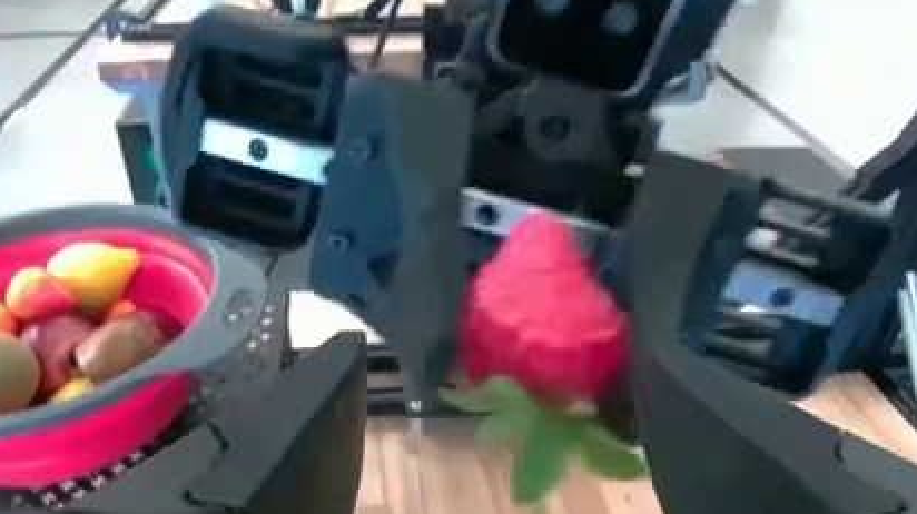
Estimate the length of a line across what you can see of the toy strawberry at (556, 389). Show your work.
Actual size ≈ 4.5 cm
Edges: (481, 270), (612, 477)
Size in pixels = √((612 − 481)² + (477 − 270)²) = 245 px
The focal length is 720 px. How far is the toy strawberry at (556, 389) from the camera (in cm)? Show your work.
Distance from the camera = focal length × actual size / size in pixels = 720 × 4.5 / 245 = 13.2 cm
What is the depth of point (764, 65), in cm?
414.0
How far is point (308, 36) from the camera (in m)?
0.175
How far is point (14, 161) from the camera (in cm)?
308.6
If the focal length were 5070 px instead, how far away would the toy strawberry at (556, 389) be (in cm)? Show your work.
Distance from the camera = focal length × actual size / size in pixels = 5070 × 4.5 / 245 = 93.1 cm
